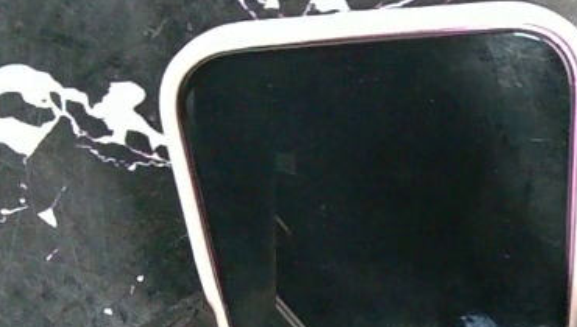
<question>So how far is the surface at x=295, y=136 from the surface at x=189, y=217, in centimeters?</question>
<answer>About 2.8cm, straight-line.</answer>
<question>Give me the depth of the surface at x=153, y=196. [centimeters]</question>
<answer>Depth: 14.4cm.</answer>
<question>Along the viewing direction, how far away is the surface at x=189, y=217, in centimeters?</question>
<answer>It's about 13.8cm away.</answer>
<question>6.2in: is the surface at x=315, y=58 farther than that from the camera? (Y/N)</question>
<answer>N</answer>
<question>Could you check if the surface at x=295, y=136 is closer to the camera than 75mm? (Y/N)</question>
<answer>N</answer>
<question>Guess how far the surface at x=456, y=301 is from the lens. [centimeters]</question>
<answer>13.3cm or so.</answer>
